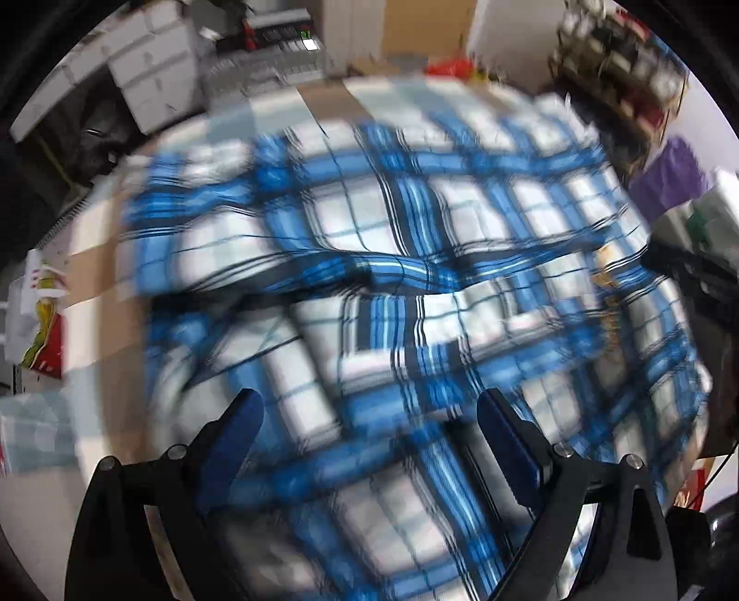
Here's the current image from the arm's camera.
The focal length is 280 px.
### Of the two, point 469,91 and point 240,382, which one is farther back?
Point 469,91.

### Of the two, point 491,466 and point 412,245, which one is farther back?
Point 412,245.

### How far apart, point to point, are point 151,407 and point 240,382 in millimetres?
Around 61 mm.

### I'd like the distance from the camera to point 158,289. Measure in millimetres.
Around 137 mm.

